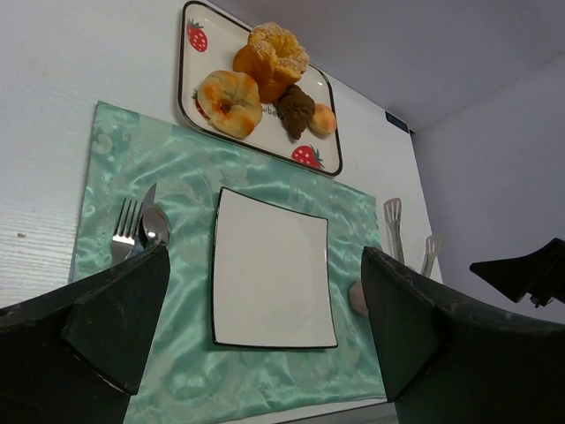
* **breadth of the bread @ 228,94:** 105 millimeters.
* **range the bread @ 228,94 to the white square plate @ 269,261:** 266 millimeters.
